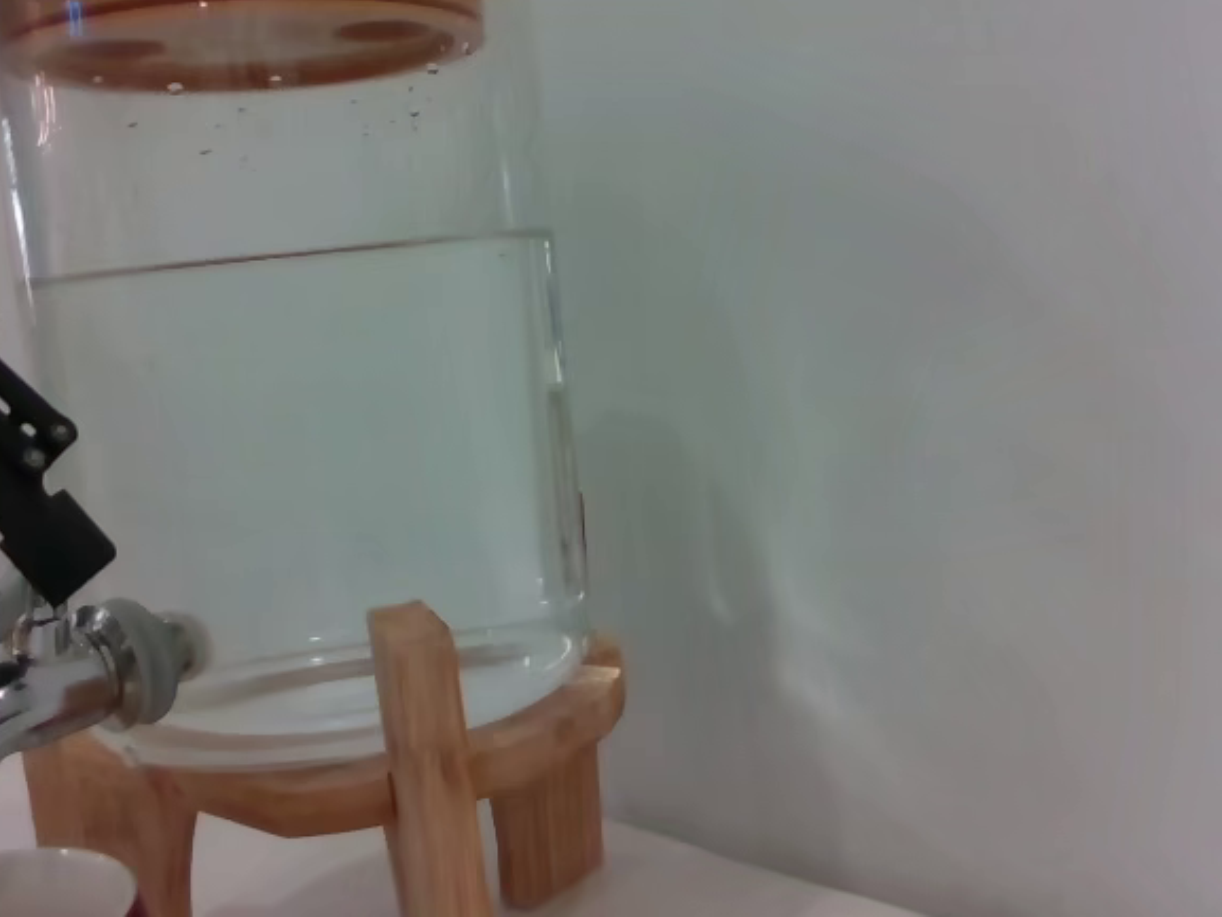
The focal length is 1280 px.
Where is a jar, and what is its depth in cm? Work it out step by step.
Position in the image: (282, 234)
Endpoints: (34, 343), (554, 286)
Size in the image = sqrt((554 - 34)^2 + (343 - 286)^2) = 523 px
Real size ≈ 13.8 cm
Distance = focal length * real size / size in the image = 1280 * 13.8 / 523 = 33.8 cm
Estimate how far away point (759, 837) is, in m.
0.481
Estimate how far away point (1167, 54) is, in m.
0.342
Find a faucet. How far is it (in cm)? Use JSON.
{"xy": [109, 663], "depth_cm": 32.0}
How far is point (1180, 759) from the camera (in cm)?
37.3
